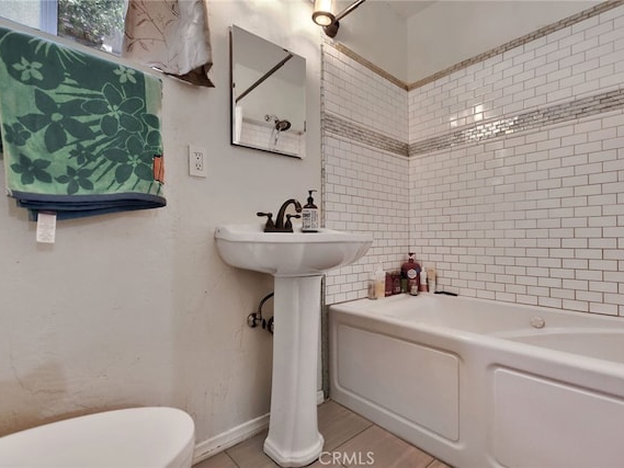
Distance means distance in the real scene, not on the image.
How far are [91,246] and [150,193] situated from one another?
0.87ft

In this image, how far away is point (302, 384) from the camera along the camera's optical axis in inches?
48.6

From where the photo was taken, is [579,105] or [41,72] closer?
[41,72]

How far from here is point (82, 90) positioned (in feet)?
3.13

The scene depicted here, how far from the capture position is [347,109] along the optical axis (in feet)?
6.18

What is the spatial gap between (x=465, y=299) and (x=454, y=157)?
0.96 metres

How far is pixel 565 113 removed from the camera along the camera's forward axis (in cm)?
156

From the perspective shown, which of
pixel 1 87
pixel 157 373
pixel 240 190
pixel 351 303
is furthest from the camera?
pixel 351 303

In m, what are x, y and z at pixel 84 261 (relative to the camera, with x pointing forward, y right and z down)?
(1.02, -0.77, 0.09)

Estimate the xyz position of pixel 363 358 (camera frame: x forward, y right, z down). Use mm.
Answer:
(1586, 281, 674)

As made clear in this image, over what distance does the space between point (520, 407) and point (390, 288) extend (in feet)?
3.37

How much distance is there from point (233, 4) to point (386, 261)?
1684mm

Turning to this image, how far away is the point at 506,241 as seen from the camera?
176 centimetres

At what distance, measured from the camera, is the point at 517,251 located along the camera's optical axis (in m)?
1.72

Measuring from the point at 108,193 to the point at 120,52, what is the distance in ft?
1.99

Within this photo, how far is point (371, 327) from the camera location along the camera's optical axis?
1544 millimetres

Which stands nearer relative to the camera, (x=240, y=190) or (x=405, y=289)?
(x=240, y=190)

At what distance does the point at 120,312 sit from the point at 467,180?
2034mm

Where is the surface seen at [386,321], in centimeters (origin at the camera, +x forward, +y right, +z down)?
(147, 38, 44)

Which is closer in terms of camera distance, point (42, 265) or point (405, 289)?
point (42, 265)

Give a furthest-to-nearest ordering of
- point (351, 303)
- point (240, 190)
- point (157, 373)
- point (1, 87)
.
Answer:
point (351, 303)
point (240, 190)
point (157, 373)
point (1, 87)

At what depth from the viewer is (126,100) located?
102cm

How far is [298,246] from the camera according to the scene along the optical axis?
3.39 feet
